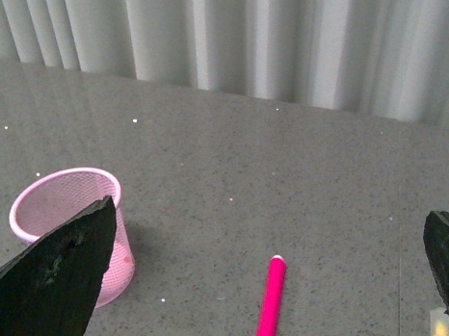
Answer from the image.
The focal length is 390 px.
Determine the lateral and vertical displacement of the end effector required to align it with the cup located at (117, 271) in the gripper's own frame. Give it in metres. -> 0.121 metres left, 0.218 metres down
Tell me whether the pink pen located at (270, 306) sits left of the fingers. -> nope
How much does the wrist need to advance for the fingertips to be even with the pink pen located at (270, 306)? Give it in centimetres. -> 14.1 centimetres
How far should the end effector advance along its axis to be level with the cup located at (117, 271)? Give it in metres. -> 0.163 metres
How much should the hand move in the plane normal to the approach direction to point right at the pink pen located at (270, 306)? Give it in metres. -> 0.019 metres right, 0.235 metres down
